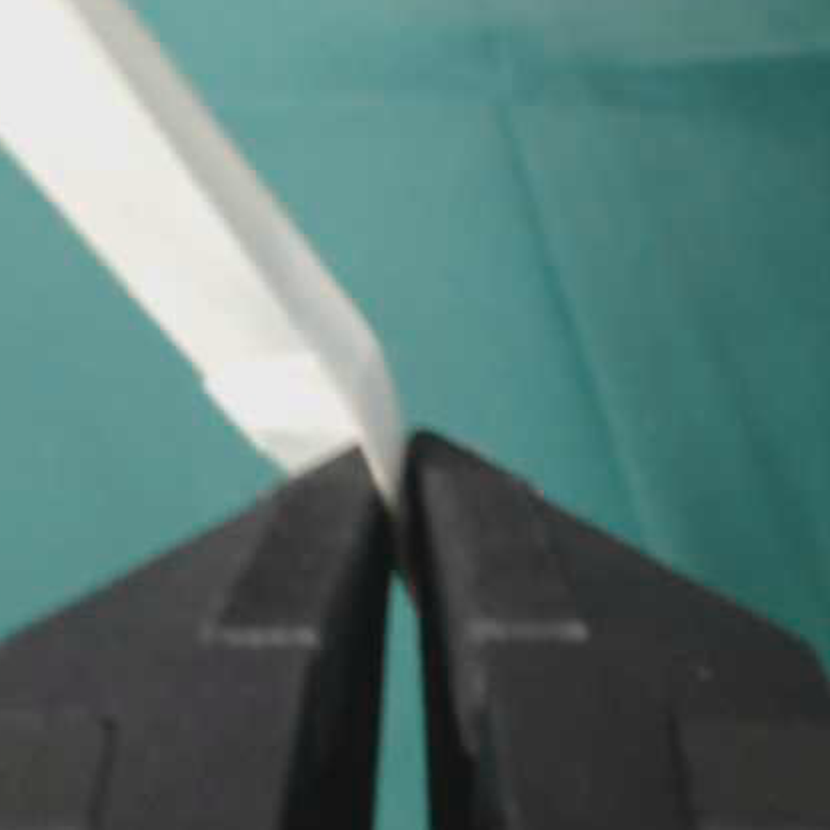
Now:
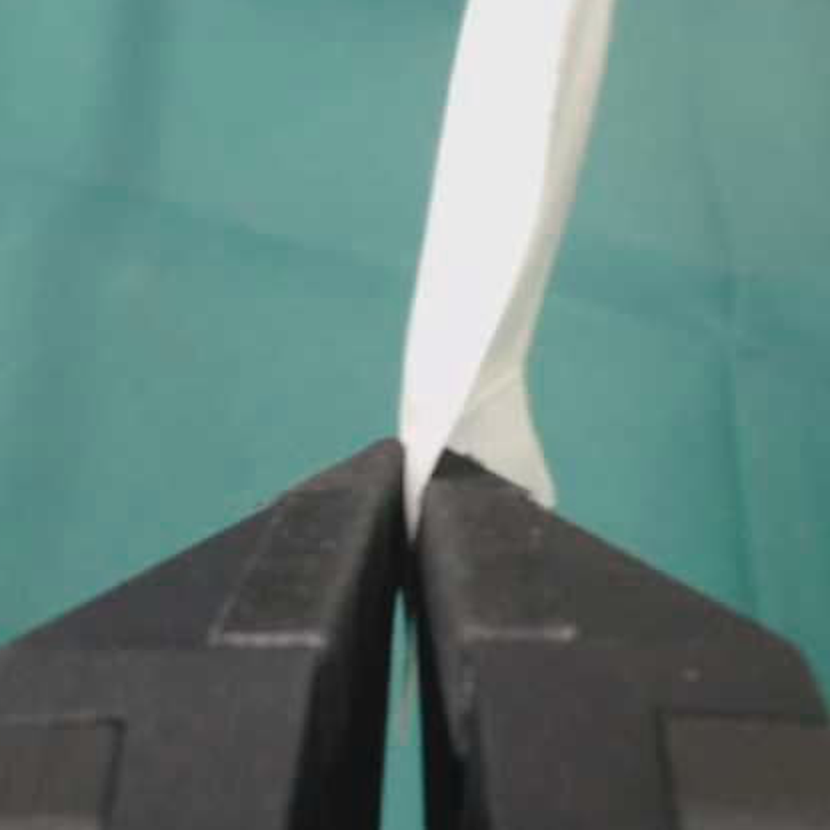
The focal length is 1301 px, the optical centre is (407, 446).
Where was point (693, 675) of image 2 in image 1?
on the gripper
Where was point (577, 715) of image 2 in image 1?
on the gripper
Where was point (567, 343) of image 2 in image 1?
[280, 25]
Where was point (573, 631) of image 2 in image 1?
on the gripper
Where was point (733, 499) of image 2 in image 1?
[473, 116]
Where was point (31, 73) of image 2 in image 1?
out of view
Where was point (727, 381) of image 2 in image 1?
[447, 14]
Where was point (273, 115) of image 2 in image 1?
out of view
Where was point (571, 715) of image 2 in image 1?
on the gripper
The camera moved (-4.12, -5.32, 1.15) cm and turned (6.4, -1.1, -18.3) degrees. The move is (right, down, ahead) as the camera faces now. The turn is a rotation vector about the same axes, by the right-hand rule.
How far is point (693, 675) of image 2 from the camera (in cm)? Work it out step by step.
Same point in image 1: it moves with the camera, so can't triangulate
Depth by eye ≈ 7.8 cm
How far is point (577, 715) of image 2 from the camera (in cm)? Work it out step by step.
Same point in image 1: it moves with the camera, so can't triangulate
Depth by eye ≈ 7.4 cm
